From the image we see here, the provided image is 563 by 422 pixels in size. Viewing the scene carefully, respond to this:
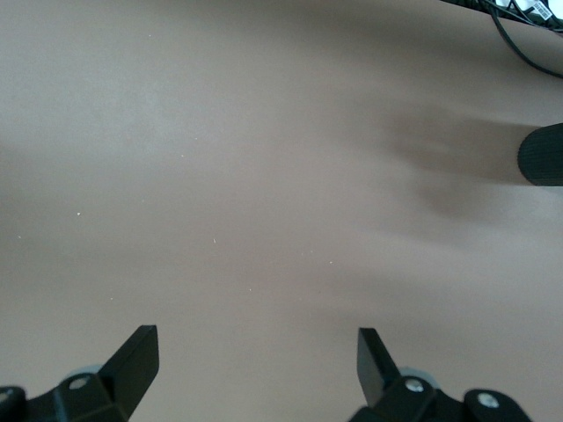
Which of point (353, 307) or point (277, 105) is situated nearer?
point (277, 105)

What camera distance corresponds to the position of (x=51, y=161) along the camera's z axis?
0.532m

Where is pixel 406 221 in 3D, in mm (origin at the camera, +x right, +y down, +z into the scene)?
(200, 16, 553)

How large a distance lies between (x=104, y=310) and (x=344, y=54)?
565 millimetres

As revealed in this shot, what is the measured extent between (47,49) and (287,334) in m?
0.586

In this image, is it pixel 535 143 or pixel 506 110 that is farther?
pixel 506 110

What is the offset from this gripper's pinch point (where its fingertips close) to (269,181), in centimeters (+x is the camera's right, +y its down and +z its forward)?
(-1.1, -10.9, 37.8)

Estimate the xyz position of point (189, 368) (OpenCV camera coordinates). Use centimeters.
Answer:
(-15.9, 26.4, 57.0)

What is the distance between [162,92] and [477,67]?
0.496m

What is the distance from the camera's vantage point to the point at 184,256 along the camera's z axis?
55.1 cm

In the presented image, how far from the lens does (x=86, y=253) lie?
547 millimetres

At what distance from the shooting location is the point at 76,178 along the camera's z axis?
535 millimetres

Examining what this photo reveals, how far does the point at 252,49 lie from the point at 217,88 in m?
0.079

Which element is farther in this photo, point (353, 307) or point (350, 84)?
point (353, 307)

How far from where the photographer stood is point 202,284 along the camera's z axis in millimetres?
556

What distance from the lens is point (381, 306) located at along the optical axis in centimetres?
56.6

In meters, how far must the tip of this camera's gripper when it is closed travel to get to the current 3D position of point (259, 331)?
0.426

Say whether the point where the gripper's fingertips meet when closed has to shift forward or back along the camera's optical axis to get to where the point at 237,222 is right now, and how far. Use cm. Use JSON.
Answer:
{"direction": "forward", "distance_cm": 38.3}

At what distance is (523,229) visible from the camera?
21.97 inches

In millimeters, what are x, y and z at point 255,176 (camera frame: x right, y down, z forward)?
(-45, -57, 541)

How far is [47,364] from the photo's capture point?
564 millimetres

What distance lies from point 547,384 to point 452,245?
0.303 m

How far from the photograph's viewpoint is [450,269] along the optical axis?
0.562 meters

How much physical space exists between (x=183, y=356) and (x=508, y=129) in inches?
25.54

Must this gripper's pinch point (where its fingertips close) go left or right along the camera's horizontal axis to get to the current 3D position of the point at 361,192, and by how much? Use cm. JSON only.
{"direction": "right", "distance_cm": 13.6}
